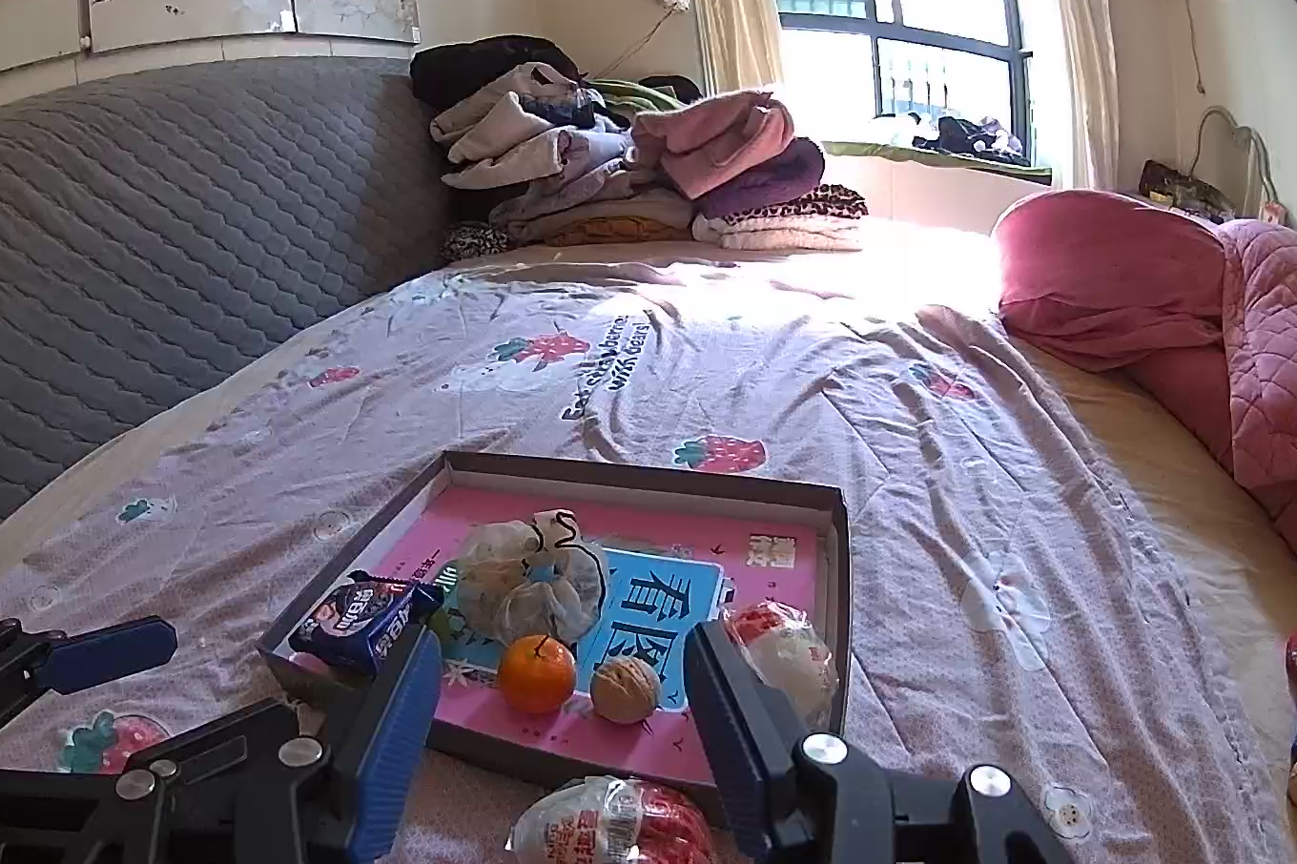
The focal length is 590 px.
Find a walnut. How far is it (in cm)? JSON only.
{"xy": [626, 688], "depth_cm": 25.2}
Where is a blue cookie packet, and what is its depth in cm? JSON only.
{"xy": [360, 618], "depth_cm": 28.3}
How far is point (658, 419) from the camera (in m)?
0.52
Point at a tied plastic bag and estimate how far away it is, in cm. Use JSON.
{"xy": [533, 576], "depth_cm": 31.8}
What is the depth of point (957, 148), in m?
2.00
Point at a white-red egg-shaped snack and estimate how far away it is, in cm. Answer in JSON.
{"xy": [792, 659], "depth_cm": 22.4}
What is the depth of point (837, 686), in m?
0.23
